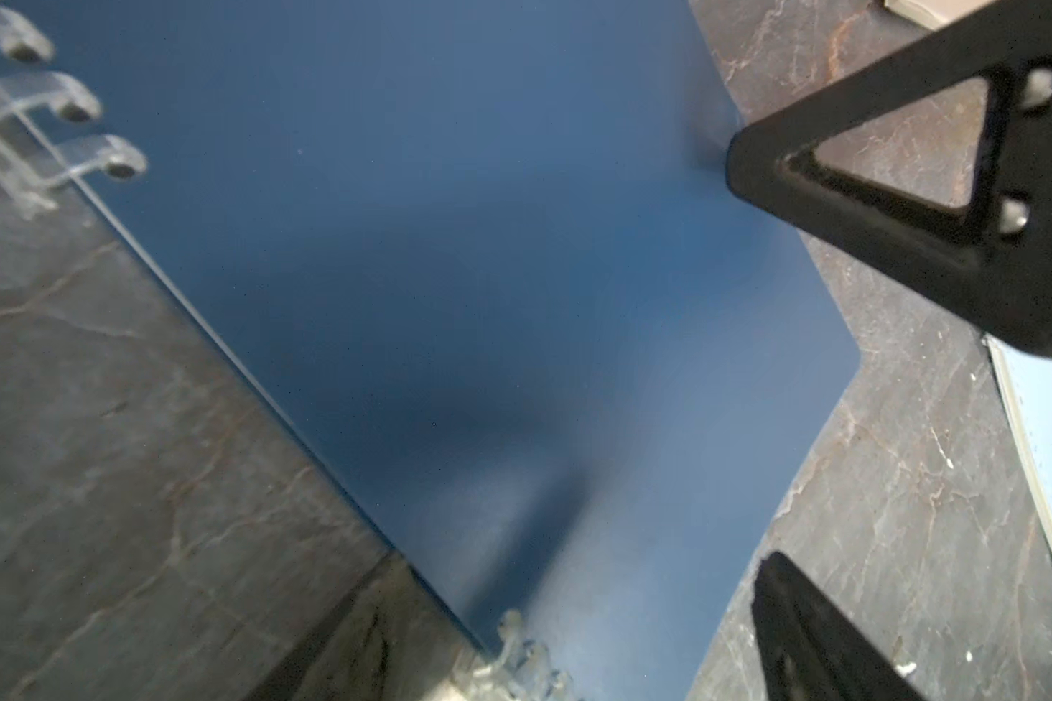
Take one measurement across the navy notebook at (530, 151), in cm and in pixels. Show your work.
True size: about 15.3 cm
Edge pixels: (211, 335), (708, 50)
Size in the image = sqrt((708 - 211)^2 + (335 - 50)^2) = 573 px
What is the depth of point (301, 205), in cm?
9.4
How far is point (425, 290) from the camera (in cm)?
10.5
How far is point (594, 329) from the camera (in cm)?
12.6
